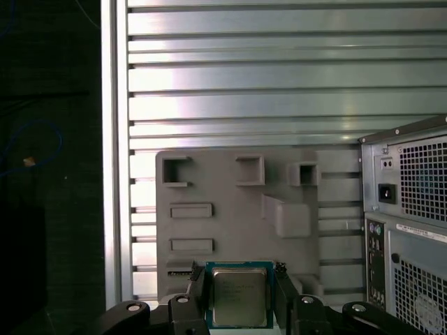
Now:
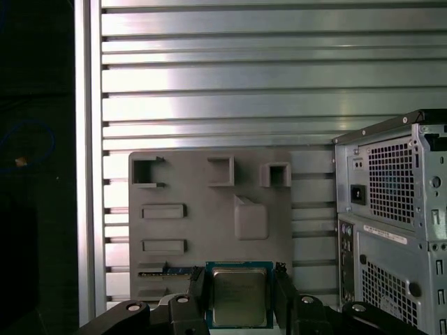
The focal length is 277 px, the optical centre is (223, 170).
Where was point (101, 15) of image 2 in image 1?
[127, 14]
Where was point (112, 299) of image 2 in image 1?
[138, 298]
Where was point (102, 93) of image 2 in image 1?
[128, 92]
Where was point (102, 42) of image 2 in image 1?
[128, 42]
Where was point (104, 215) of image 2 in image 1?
[131, 214]
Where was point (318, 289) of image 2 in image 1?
[344, 288]
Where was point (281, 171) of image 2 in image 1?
[309, 170]
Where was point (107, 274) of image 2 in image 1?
[134, 273]
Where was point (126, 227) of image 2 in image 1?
[153, 227]
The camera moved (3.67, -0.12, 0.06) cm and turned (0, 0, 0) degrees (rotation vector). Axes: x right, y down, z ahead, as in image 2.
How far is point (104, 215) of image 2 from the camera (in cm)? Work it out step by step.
In image 1: (131, 214)
Lens distortion: small
With the camera's turn undone = (131, 214) rotated by (0, 0, 0) degrees = (131, 214)
Shift in x = 131 − 104 = 27 px
Pixels from centre = 131 − 223 = -92 px
Depth = (focal length × move right − pixels from centre × move ahead) ÷ shift = (277 × 3.67 − (-92) × 0.06) ÷ 27 = (1016.59 − (-5.52)) ÷ 27 = 1022.11 ÷ 27 = 37.9 cm
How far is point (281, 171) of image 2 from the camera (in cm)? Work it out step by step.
In image 1: (309, 170)
Lens distortion: small
With the camera's turn undone = (309, 170) rotated by (0, 0, 0) degrees = (309, 170)
Shift in x = 309 − 281 = 28 px
Pixels from centre = 309 − 223 = 86 px
Depth = (focal length × move right − pixels from centre × move ahead) ÷ shift = (277 × 3.67 − 86 × 0.06) ÷ 28 = (1016.59 − 5.16) ÷ 28 = 1011.43 ÷ 28 = 36.1 cm
